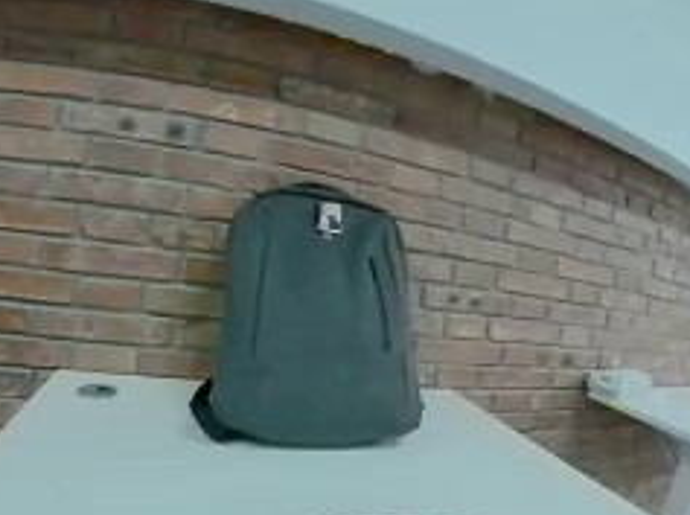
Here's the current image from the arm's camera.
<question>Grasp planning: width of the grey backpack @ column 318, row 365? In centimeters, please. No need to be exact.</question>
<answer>About 27 centimeters across.</answer>
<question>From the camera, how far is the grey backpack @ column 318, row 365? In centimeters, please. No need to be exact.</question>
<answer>About 57 centimeters from the camera.</answer>
